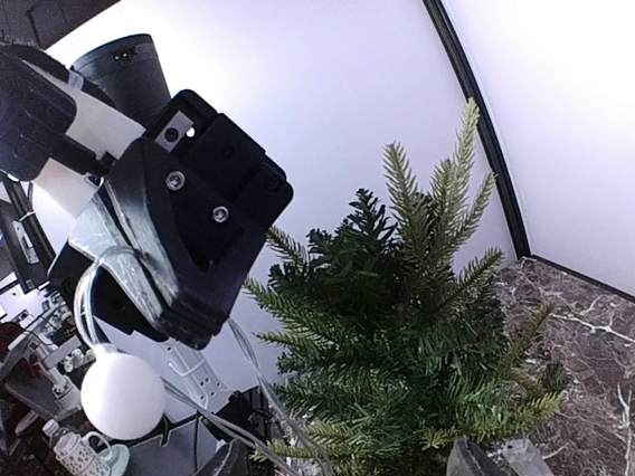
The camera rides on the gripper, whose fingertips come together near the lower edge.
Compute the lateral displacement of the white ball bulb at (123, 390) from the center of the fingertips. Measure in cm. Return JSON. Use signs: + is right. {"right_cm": -3.9}
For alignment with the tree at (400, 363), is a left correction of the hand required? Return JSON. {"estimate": false}
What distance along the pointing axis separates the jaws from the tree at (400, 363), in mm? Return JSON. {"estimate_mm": 150}
